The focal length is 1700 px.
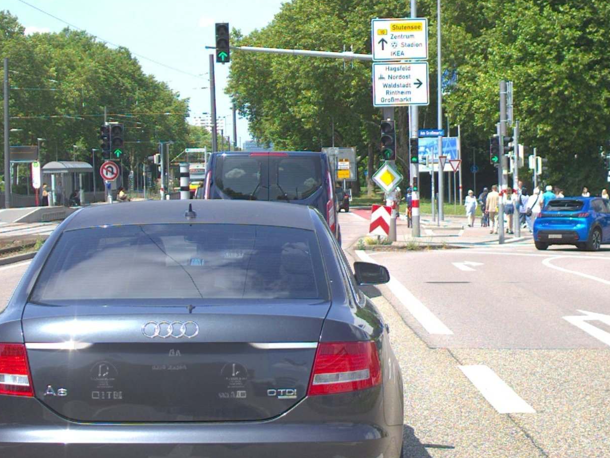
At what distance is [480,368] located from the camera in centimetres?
1408

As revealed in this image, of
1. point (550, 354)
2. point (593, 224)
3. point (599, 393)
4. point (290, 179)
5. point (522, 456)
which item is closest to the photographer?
point (522, 456)

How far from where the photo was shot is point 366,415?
20.7 feet

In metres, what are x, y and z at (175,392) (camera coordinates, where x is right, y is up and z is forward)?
(-0.48, -0.60, 6.26)

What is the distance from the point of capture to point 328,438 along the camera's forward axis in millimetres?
6261

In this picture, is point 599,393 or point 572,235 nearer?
point 599,393

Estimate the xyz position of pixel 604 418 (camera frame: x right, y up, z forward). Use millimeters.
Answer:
(1955, -1228, 11121)

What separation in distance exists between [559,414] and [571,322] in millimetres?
7594

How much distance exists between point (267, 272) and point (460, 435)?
3.60m

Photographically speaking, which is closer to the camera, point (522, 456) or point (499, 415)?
point (522, 456)

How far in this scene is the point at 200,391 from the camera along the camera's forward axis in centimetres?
626

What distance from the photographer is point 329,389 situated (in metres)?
6.25

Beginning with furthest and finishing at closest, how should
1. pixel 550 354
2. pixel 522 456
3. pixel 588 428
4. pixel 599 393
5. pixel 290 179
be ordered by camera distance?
pixel 290 179 → pixel 550 354 → pixel 599 393 → pixel 588 428 → pixel 522 456

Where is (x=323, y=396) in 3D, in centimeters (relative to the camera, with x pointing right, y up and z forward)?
(7, -61, 626)

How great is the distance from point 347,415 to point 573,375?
25.1 ft

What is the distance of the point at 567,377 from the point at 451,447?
3935 mm

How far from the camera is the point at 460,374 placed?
13.6 meters

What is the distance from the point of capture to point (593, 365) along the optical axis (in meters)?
14.5

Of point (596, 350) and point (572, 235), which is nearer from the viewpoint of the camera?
point (596, 350)

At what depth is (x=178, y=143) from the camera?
77.0 m

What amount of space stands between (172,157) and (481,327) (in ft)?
195

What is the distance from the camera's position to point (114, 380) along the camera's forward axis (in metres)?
6.24

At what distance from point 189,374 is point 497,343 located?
1048 centimetres
